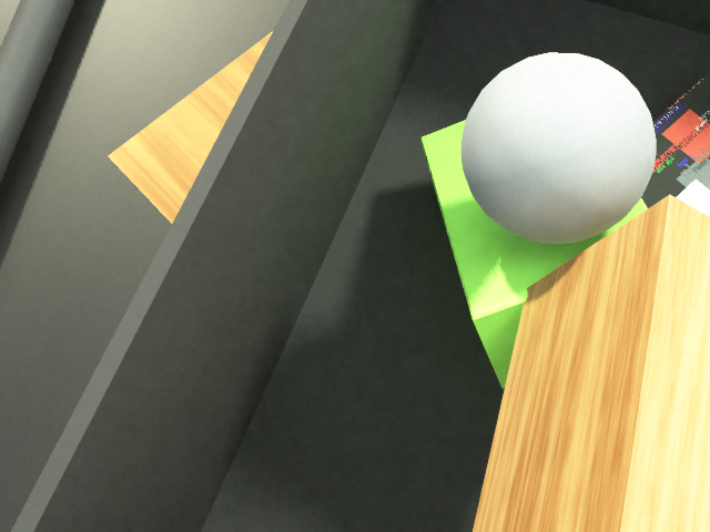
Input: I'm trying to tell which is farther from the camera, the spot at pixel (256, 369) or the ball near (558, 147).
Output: the spot at pixel (256, 369)
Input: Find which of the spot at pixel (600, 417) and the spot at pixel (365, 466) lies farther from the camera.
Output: the spot at pixel (365, 466)
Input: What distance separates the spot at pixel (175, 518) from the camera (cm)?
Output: 38.1cm
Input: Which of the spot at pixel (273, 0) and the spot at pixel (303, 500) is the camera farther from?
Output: the spot at pixel (273, 0)
